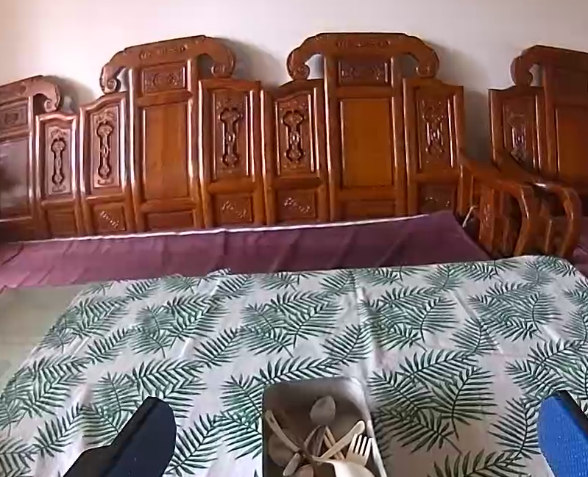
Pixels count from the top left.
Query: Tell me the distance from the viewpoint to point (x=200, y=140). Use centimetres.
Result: I'd say 154 cm.
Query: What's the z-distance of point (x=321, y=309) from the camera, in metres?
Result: I'd estimate 0.80 m.
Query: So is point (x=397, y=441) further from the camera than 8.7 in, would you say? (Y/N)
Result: Y
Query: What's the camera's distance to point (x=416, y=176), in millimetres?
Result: About 1517 mm from the camera.
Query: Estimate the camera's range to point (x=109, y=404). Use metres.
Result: Somewhere near 0.59 m.
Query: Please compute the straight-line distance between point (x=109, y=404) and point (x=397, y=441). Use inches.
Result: Just about 16 in.
